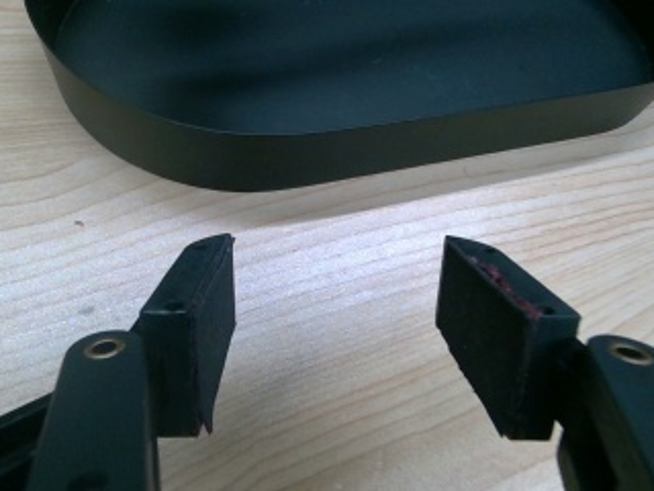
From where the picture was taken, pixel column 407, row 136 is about 6 inches away.
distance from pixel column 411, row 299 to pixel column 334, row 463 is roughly 2 inches
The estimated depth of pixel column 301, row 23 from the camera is 8 inches.
